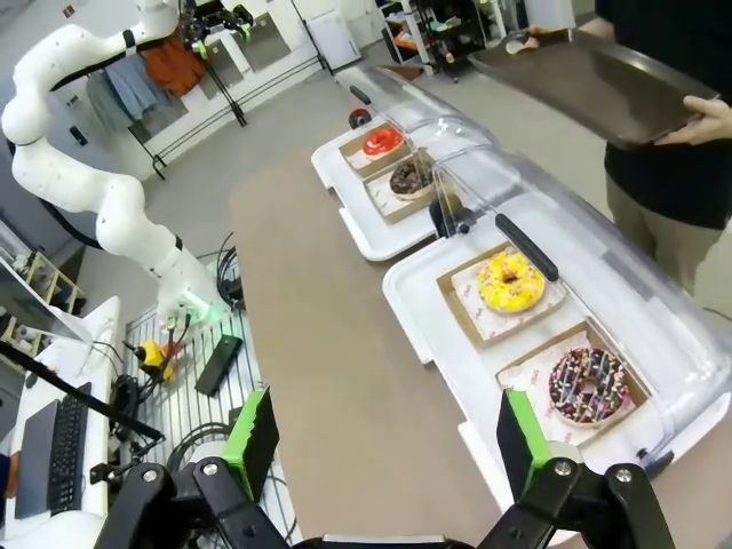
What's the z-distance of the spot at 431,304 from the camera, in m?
Roughly 0.592 m.
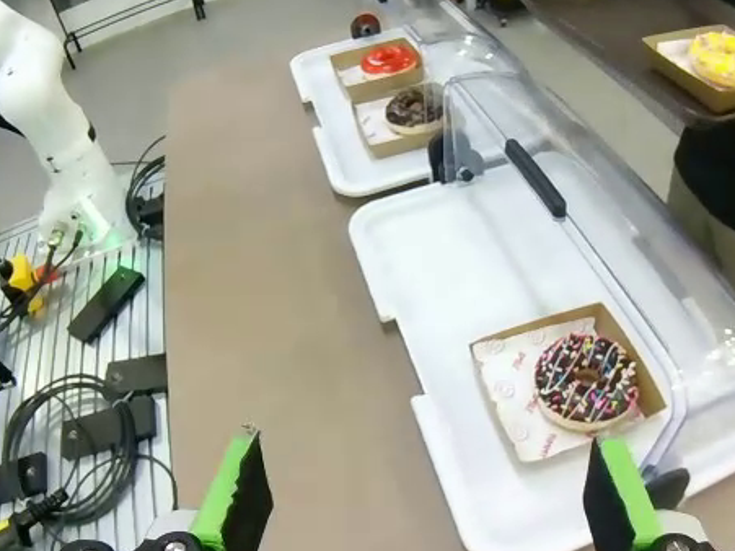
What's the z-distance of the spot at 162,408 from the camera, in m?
Roughly 0.761 m.
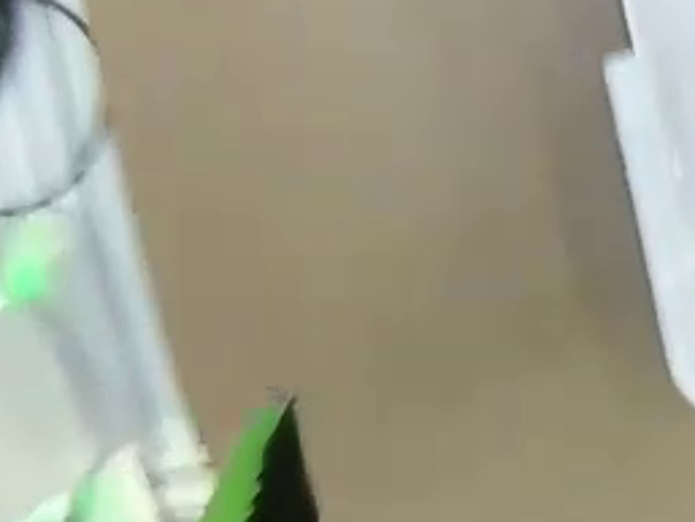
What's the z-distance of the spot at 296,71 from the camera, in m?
Roughly 0.456 m.
